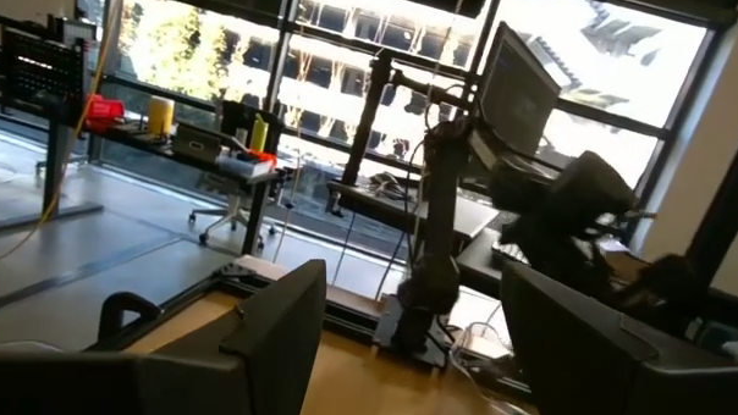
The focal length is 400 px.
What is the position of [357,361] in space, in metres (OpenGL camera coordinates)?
(-0.018, -0.247, -0.627)

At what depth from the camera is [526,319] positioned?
0.290ft

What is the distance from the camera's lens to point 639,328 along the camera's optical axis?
66mm

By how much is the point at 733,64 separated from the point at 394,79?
2902 mm

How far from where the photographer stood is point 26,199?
104.65 inches

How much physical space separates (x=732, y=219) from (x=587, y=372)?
0.672 metres

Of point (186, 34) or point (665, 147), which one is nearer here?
point (665, 147)

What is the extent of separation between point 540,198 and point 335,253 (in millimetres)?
2705

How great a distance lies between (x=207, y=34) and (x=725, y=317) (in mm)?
4549

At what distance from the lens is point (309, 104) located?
3347mm

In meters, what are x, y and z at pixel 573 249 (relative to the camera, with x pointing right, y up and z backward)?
(0.217, -0.045, -0.410)

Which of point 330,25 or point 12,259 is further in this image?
point 330,25

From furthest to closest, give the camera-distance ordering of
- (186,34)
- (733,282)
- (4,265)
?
(186,34) → (733,282) → (4,265)

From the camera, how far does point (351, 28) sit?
3.175 meters

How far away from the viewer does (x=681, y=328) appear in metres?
0.576

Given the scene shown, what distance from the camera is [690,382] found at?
0.156 feet

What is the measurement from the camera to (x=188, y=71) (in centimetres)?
345.3

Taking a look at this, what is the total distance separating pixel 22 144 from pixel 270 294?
4.549 meters

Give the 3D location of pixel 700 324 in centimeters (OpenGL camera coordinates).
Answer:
(242.5, -85.3, -278.5)

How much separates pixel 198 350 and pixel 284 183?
95.30 inches

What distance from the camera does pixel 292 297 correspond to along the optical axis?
0.080m

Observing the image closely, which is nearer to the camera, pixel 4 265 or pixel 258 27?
pixel 4 265

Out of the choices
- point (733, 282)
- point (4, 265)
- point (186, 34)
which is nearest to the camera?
point (4, 265)
